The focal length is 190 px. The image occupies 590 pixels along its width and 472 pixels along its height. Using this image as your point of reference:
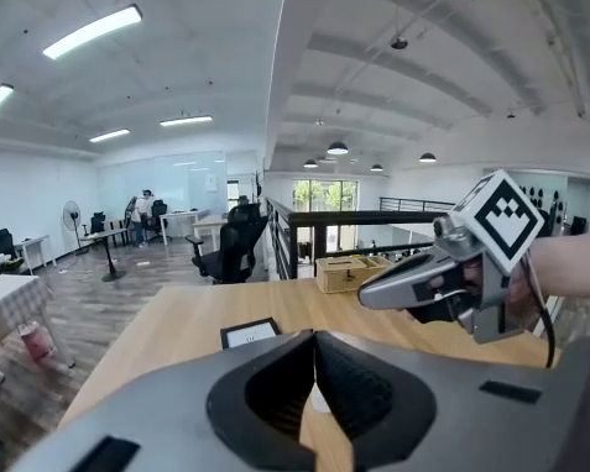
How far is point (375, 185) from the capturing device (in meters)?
7.267

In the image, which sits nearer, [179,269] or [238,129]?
[179,269]

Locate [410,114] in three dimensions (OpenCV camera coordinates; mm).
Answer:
(3382, -3705, 4407)

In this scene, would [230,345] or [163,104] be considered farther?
[163,104]

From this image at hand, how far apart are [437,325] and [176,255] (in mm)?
4508

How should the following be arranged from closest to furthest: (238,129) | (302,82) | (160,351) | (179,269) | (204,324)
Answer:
(160,351) < (204,324) < (179,269) < (302,82) < (238,129)

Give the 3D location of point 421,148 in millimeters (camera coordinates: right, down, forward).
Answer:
(4772, -3388, 5842)

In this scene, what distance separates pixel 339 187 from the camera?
22.881ft

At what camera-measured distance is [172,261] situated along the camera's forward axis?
3.416m

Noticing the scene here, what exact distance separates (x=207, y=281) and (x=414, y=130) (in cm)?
772.8

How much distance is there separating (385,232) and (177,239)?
7.525 meters

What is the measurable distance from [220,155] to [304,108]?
2817mm

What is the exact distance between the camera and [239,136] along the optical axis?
16.495ft

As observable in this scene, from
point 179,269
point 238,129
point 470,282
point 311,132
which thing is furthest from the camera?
point 311,132

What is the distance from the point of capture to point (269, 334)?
47.9cm

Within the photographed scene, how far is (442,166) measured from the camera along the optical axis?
523.2 centimetres

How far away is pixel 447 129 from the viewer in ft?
15.504

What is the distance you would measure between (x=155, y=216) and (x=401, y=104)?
7.862 metres

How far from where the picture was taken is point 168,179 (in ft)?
16.406

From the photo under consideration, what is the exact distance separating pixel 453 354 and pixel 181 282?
10.208ft

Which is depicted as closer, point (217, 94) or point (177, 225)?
point (217, 94)

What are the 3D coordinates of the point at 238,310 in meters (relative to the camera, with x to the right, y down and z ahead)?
(-0.198, 0.257, 0.610)

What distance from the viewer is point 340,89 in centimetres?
391.5
